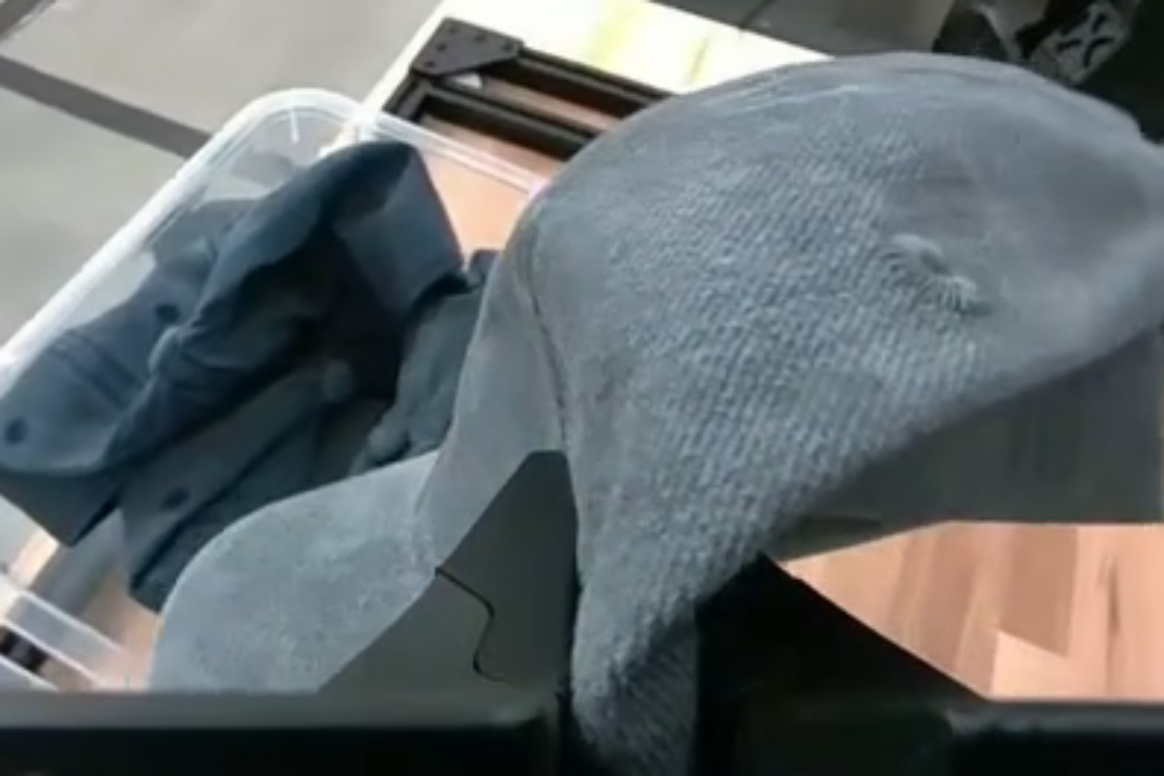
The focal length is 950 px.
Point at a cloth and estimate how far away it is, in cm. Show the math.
Location: (201, 404)
Opposite edges: (13, 498), (457, 243)
Apparent span = √((457 − 13)² + (498 − 243)²) = 512 px
Physical span ≈ 17.6 cm
Distance = focal length × physical span ÷ apparent span = 950 × 17.6 ÷ 512 = 32.7 cm
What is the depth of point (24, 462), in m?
0.317
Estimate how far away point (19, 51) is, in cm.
190.7
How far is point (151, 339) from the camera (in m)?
0.346
